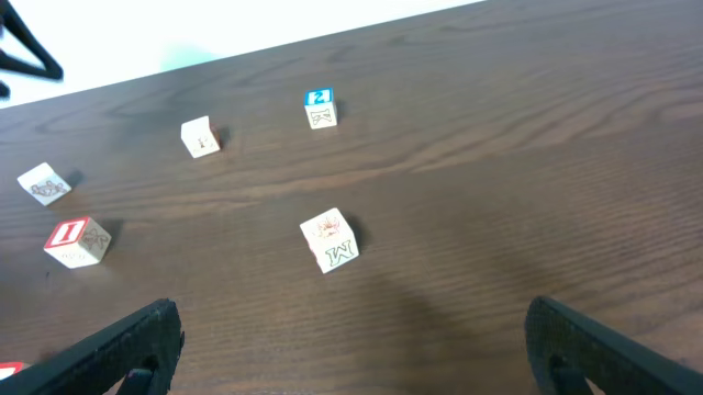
Of the white block near (327, 234) and the white cube near (77, 245), which would the gripper's fingertips have to travel a shorter distance to reach?
(A) the white block (B) the white cube
A
Moving left or right — which one takes the gripper away from the blue-lettered block near (321, 109)?
(A) left (B) right
B
Seen from the camera, does the white block near (327, 234) have to move closer or farther to get over to the blue-lettered block near (321, 109)?
(A) closer (B) farther
B
Considering only the vertical axis of the image, is the blue-lettered block near (321, 109) down or up from the white block near (327, 234)?
(A) down (B) up
B
